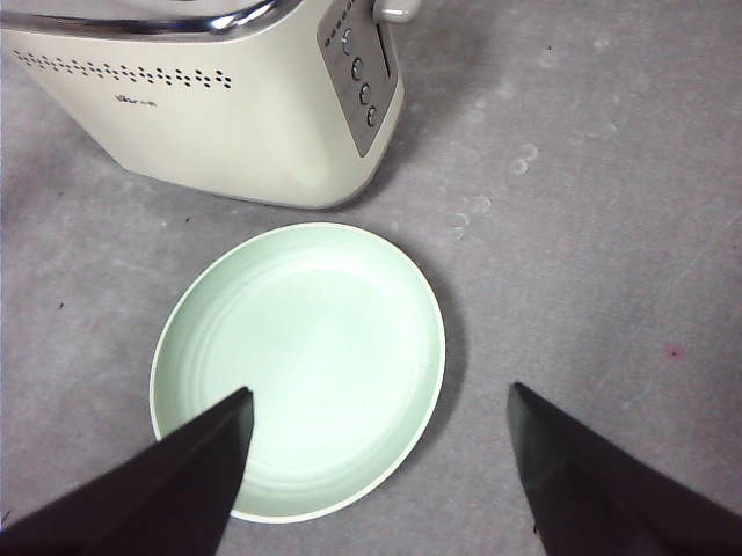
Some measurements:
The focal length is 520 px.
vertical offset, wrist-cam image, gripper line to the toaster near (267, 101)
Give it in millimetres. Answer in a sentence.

You need 57 millimeters up.

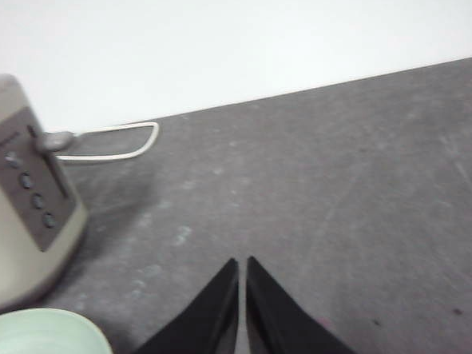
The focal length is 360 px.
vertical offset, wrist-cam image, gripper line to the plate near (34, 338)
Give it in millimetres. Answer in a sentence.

You need 144 millimeters down.

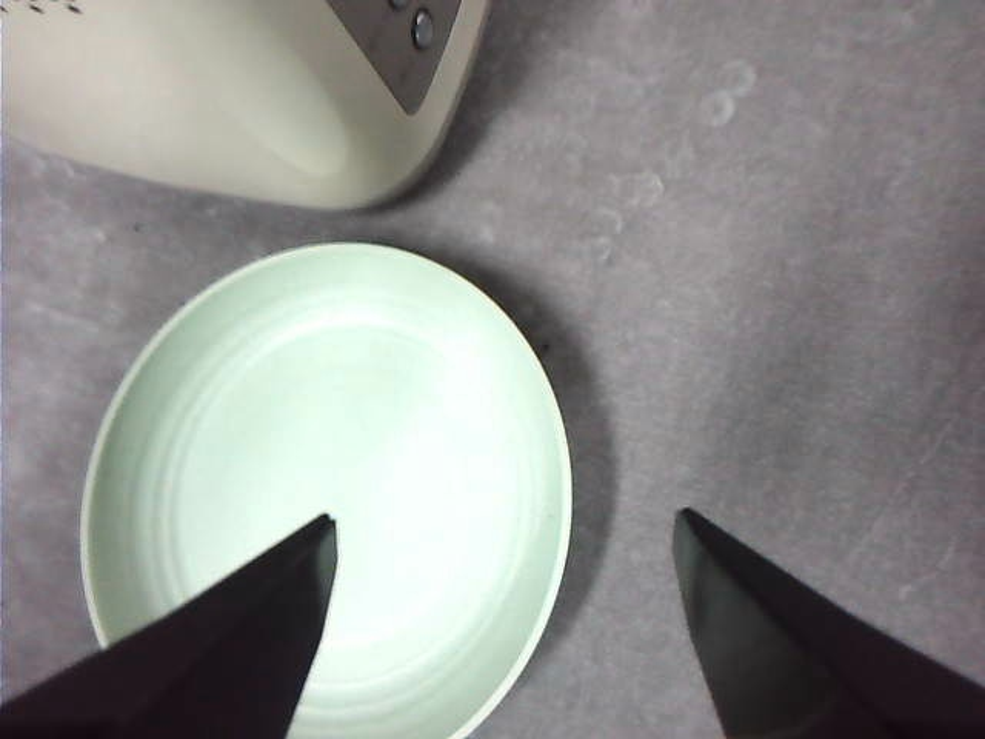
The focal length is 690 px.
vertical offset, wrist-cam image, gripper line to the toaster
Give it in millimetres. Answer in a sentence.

You need 70 millimeters up.

